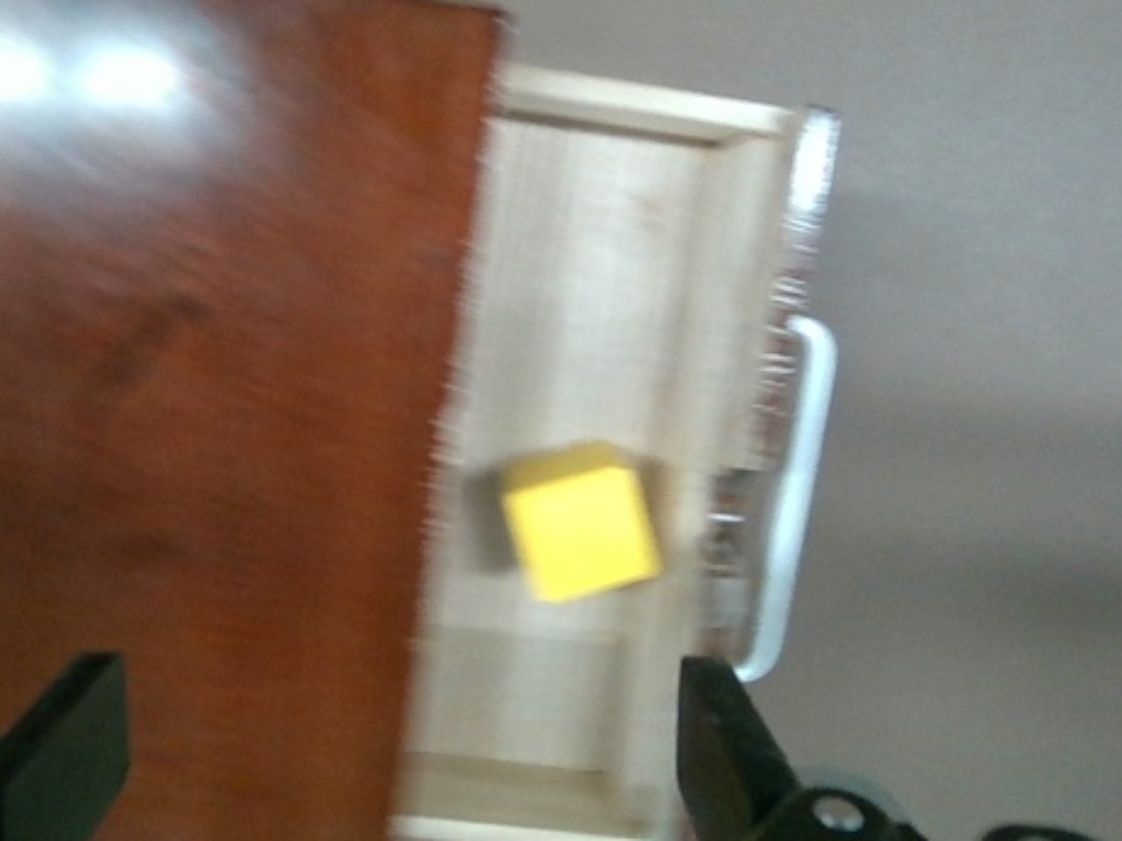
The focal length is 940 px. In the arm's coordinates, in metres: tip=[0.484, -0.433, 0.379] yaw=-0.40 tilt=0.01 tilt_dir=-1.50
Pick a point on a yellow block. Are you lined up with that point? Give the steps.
Yellow block: at (575, 507)
Spot straight below the gripper: (429, 475)
Offset right in the picture ~ 0.058 m
Offset up in the picture ~ -0.026 m
Picture right, in the arm's axes = (cos(yaw), sin(yaw)) = (cos(-0.40), sin(-0.40)) = (0.921, -0.389)
Picture up, in the arm's axes = (-sin(yaw), cos(yaw)) = (0.389, 0.921)
Move = offset right * picture right + offset up * picture up = 0.058 * (0.921, -0.389) + (-0.026) * (0.389, 0.921) = (0.043, -0.047) m
Goal = tip + move = (0.484, -0.433) + (0.043, -0.047) = (0.527, -0.480) m
Distance to move = sqrt(0.043**2 + (-0.047)**2) = 0.064 m
Lined up (within 0.02 m)? 0.064 >= 0.02, so no
